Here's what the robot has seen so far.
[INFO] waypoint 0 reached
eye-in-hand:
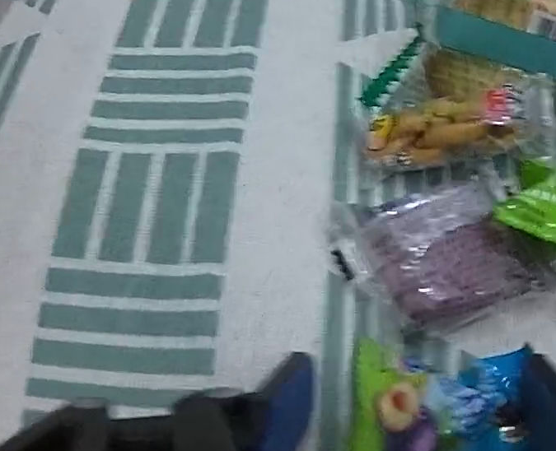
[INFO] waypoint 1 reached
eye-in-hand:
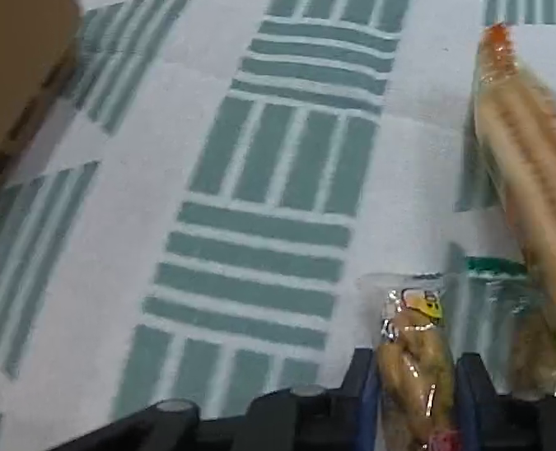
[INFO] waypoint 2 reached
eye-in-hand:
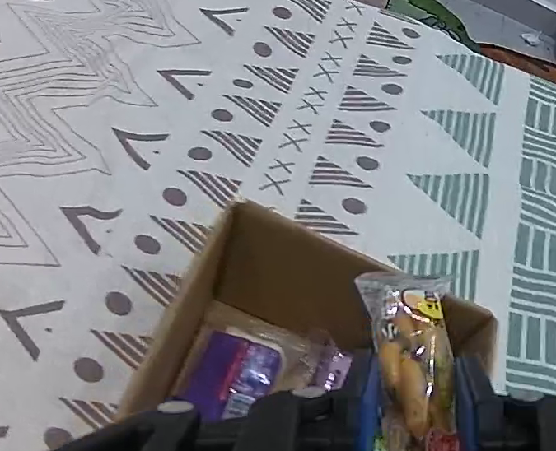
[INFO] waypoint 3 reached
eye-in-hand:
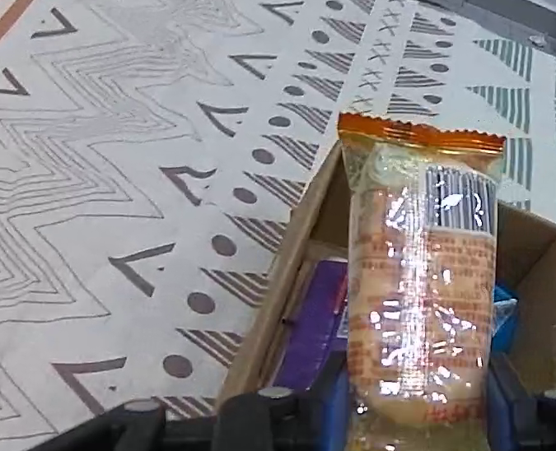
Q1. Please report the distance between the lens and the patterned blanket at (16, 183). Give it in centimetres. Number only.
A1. 42.0

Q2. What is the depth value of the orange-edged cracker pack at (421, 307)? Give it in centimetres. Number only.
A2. 13.9

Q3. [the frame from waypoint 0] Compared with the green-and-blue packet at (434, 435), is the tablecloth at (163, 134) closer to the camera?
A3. no

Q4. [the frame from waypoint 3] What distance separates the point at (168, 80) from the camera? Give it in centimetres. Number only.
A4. 51.3

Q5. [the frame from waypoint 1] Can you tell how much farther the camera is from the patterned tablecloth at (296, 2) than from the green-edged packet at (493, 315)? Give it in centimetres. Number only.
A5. 6.0

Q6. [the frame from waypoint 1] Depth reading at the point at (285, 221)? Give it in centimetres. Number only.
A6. 18.6

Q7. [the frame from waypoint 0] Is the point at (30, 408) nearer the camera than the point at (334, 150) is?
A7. yes

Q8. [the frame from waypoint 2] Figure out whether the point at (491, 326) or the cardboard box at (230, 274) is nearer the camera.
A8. point at (491, 326)

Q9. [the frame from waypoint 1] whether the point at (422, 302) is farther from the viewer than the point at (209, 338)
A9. no

